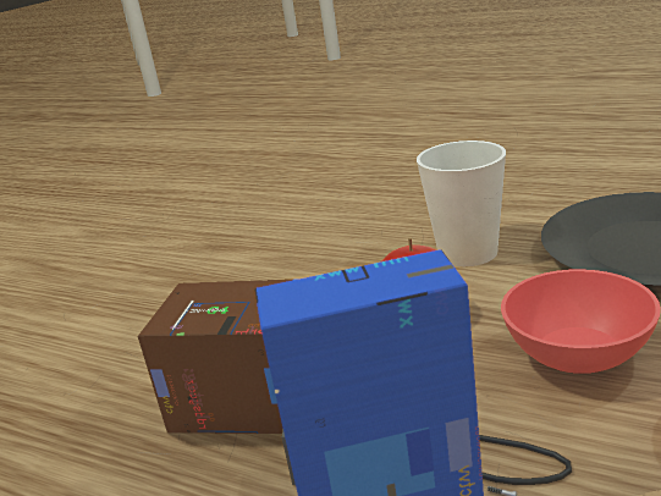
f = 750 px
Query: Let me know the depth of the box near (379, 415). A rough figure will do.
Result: 13 inches.
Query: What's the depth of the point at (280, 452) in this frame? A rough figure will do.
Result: 19 inches.
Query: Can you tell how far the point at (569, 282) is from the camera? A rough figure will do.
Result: 22 inches.
